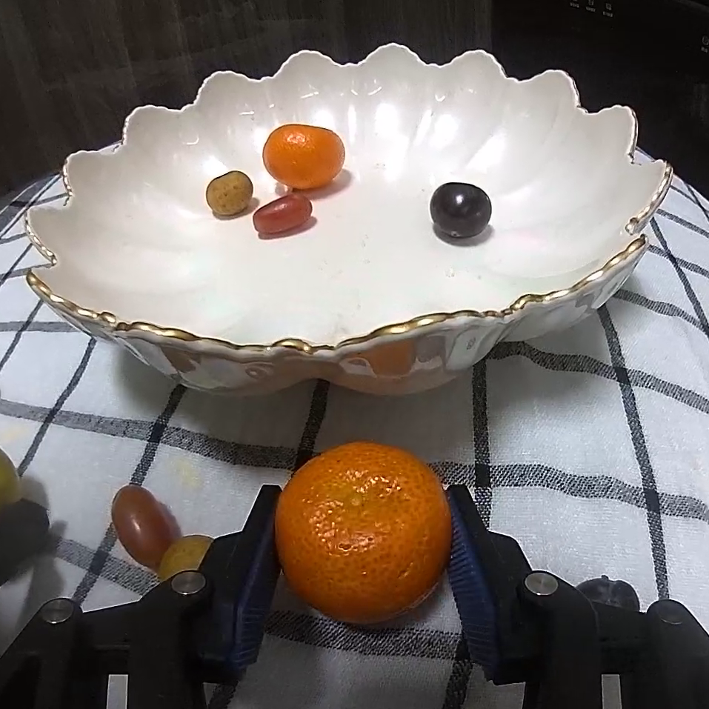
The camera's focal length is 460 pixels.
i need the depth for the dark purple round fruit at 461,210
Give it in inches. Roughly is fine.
Its depth is about 8 in.
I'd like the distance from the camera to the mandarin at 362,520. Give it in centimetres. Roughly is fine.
Maybe 9 cm.
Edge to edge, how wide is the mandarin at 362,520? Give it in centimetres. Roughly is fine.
4 cm wide.
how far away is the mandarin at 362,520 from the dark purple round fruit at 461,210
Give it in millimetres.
I get 153 mm.
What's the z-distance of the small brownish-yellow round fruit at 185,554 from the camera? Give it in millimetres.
Approximately 112 mm.
